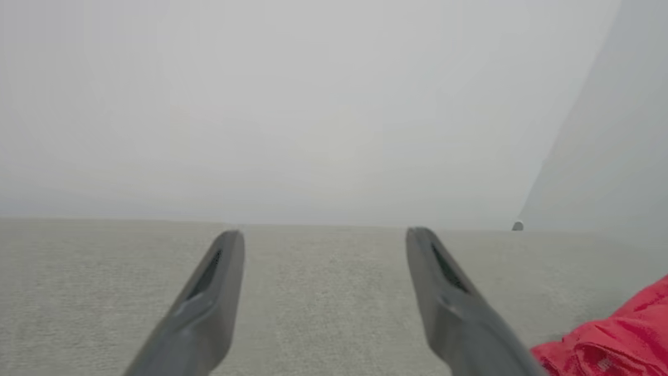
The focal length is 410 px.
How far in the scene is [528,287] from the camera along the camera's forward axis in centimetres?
39.1

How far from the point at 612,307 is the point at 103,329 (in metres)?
0.43

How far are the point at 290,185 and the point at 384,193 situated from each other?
0.15 m

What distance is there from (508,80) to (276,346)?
53.7 cm

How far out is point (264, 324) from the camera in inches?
10.93

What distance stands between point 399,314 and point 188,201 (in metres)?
0.33

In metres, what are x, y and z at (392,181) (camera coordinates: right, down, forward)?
(0.092, -0.011, 0.633)

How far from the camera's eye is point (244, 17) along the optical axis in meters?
0.45

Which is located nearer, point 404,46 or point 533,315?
point 533,315

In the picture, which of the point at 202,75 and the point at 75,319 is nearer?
the point at 75,319

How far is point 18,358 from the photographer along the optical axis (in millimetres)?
221

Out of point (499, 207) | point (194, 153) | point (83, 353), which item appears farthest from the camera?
point (499, 207)

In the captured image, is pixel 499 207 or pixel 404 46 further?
pixel 499 207

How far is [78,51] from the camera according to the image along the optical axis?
404 millimetres

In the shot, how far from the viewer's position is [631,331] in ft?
0.85

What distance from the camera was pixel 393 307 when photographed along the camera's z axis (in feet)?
1.05

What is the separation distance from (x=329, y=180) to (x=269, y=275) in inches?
10.94

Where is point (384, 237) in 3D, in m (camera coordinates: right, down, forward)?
(0.052, 0.051, 0.422)

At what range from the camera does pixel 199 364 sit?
0.07 m

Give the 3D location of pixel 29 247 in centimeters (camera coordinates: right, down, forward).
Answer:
(-23.4, 4.6, 30.6)

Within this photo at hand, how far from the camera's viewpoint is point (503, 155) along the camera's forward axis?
695 millimetres

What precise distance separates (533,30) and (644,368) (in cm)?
50.0

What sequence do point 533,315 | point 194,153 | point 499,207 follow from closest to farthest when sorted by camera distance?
point 533,315, point 194,153, point 499,207
